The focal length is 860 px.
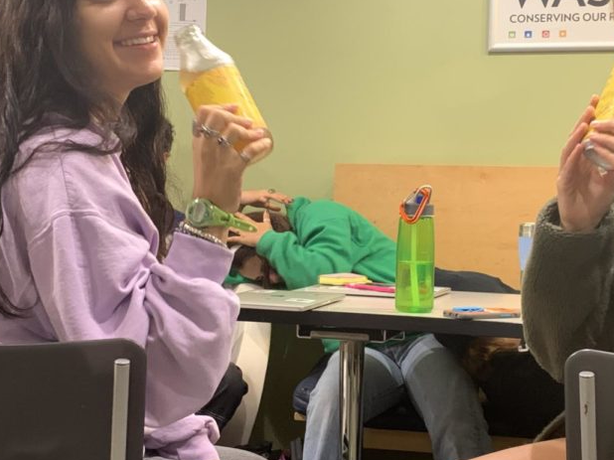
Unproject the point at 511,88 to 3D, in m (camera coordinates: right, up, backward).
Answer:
(0.75, 0.52, -3.14)

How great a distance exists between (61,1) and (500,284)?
1892 millimetres

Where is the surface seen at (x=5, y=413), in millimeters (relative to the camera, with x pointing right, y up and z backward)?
(-320, -195, -938)

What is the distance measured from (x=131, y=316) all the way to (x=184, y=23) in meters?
2.61

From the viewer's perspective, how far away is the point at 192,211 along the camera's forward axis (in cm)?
113

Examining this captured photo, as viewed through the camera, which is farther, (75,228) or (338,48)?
(338,48)

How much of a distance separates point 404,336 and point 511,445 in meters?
0.42

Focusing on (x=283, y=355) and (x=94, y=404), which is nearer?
(x=94, y=404)

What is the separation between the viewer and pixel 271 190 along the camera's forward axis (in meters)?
3.38

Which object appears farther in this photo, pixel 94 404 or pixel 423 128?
pixel 423 128

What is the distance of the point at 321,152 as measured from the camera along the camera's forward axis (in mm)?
3348

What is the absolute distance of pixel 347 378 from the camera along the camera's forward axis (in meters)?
2.05

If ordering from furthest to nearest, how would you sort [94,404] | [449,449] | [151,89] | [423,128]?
1. [423,128]
2. [449,449]
3. [151,89]
4. [94,404]

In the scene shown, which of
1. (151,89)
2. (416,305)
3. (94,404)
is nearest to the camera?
(94,404)

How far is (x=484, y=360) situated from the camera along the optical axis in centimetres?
241

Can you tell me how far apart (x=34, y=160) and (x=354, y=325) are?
0.80 metres

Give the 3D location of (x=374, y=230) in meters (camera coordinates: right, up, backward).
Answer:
(0.23, 0.00, -2.94)

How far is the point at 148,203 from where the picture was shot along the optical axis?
1430mm

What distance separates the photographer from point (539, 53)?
3.10 m

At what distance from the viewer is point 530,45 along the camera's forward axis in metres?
3.10

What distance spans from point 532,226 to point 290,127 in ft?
5.56

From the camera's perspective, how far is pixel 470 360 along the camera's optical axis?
2.43m

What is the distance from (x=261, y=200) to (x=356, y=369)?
3.98ft
